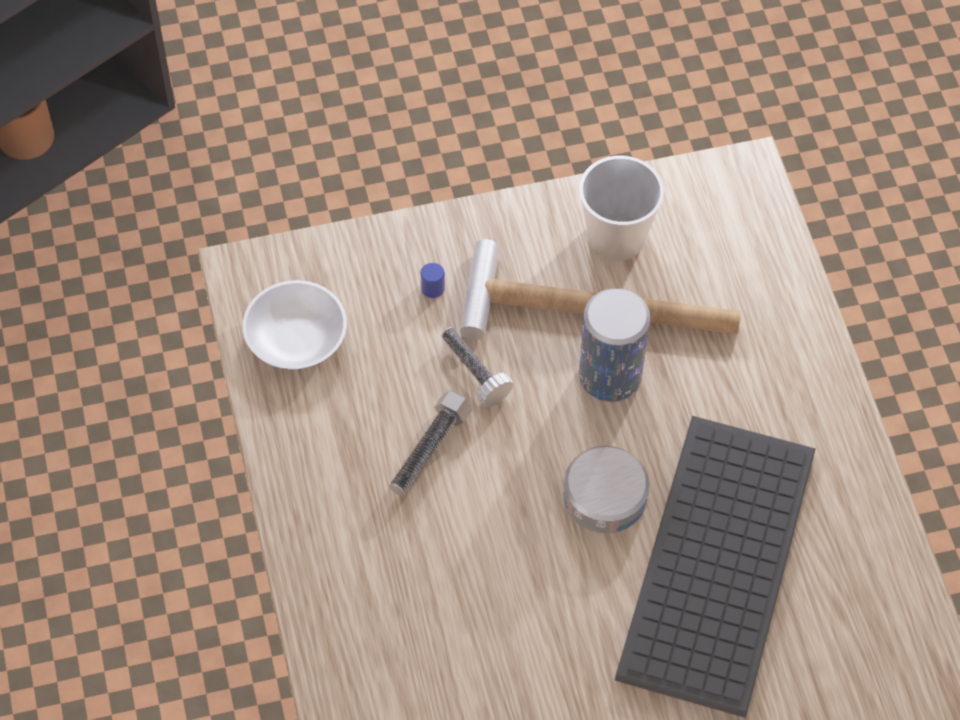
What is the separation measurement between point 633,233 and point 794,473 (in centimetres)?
30.7

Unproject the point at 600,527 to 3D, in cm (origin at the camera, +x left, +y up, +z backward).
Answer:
(-12.0, -16.6, -217.7)

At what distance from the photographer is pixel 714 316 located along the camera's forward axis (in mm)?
2294

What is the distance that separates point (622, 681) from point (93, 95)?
72.30 inches

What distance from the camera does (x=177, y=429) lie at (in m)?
3.29

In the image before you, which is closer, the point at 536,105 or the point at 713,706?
the point at 713,706

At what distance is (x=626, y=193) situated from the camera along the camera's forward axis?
2.36 meters

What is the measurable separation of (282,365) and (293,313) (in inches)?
3.22

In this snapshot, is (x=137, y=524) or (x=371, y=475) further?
(x=137, y=524)

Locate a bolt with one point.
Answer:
(446, 417)

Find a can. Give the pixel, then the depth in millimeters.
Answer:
(606,489), 2177 millimeters

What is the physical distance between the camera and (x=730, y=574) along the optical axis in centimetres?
215.0

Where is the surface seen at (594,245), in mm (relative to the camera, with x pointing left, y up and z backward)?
(-123, 123, -2351)

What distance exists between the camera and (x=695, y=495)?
219.8 cm

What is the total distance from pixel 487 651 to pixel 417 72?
5.576ft

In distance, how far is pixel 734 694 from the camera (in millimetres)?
2086

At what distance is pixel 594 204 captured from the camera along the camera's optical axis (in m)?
2.36

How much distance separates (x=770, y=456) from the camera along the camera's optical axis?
2.22m
